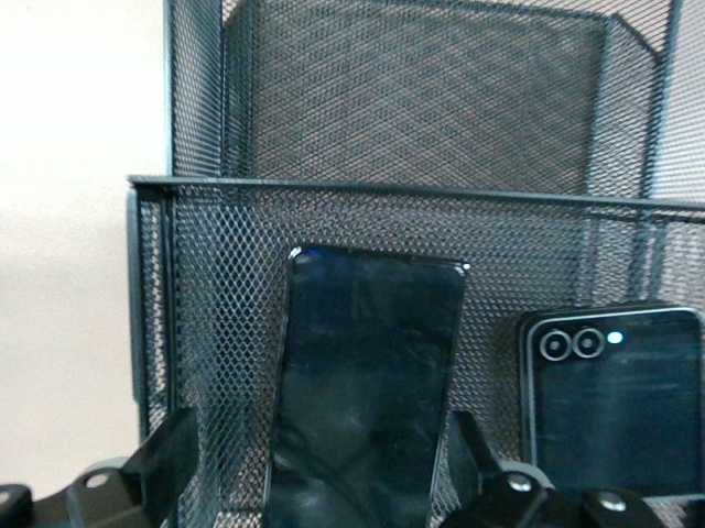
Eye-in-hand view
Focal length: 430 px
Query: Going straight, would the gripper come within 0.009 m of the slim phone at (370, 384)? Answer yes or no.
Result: No
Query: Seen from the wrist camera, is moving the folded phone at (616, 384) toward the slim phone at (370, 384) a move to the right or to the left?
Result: Left
